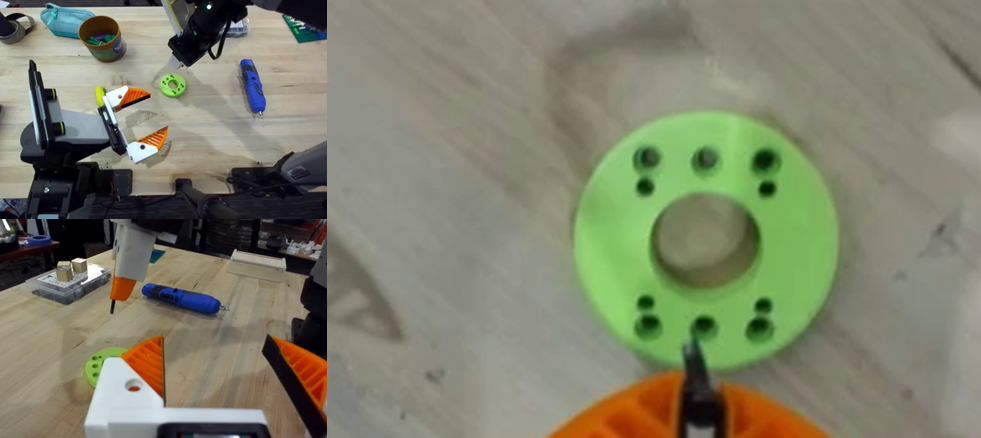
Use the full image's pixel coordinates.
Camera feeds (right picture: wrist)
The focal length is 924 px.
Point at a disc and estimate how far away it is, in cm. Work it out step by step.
Location: (704, 239)
Endpoints: (575, 240), (838, 240)
Apparent size = 838 - 575 = 263 px
True size: about 8.8 cm
Distance from the camera = focal length * true size / apparent size = 924 * 8.8 / 263 = 30.9 cm
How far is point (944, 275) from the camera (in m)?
0.326
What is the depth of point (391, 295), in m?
0.339
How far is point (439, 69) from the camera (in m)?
0.310
